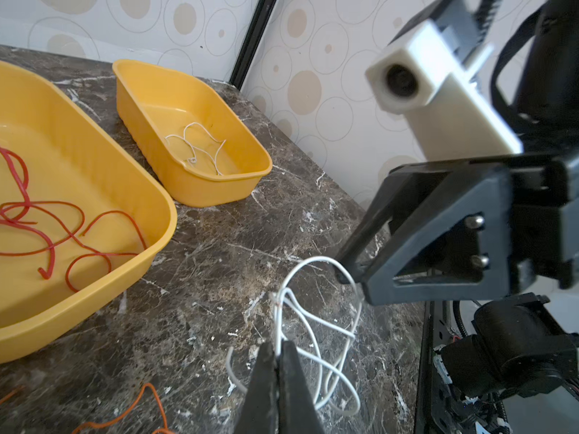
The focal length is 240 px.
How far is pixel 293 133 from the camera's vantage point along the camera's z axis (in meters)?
0.72

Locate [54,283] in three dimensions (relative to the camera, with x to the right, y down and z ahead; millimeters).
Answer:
(-187, 49, 183)

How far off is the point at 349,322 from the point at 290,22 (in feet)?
2.27

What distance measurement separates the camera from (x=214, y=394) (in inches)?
7.89

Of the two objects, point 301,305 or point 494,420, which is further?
point 494,420

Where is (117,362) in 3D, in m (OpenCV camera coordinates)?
(-0.132, 0.104, 0.179)

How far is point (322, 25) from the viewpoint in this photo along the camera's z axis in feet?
2.00

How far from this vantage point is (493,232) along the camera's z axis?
0.421ft

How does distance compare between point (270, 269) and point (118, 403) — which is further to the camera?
point (270, 269)

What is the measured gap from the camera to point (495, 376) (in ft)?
1.02

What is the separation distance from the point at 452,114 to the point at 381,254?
0.08 metres

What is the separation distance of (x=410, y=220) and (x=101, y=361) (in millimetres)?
230

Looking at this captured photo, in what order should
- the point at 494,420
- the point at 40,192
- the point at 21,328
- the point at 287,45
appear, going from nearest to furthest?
the point at 21,328
the point at 40,192
the point at 494,420
the point at 287,45

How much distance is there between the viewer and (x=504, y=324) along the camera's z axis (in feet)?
1.01

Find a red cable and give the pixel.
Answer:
(14,218)

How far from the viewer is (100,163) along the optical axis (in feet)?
0.78

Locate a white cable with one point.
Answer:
(215, 148)

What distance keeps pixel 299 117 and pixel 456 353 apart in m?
0.60

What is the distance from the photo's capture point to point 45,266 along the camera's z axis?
18.6cm
